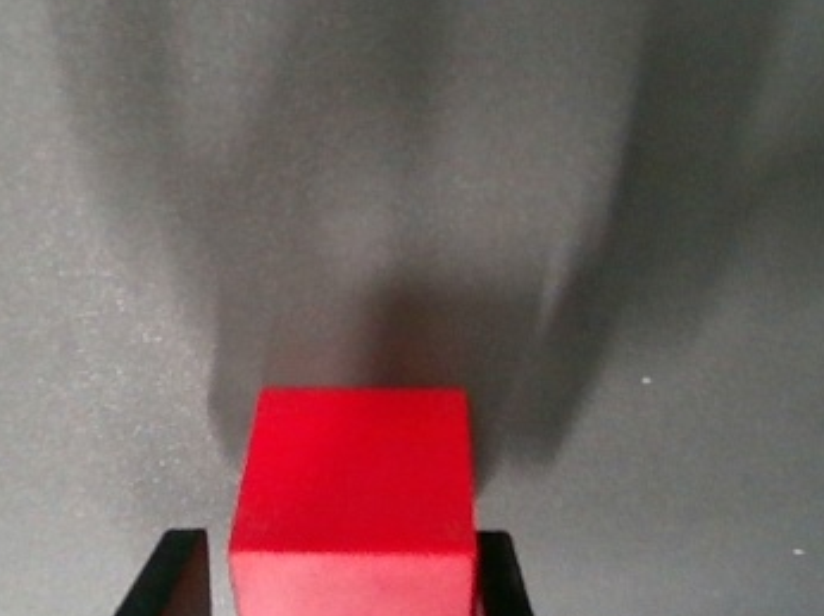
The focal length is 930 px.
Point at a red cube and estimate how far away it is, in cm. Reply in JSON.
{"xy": [353, 536], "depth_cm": 13.3}
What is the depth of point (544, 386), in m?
0.158
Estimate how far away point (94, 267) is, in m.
0.147
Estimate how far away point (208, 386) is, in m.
0.160
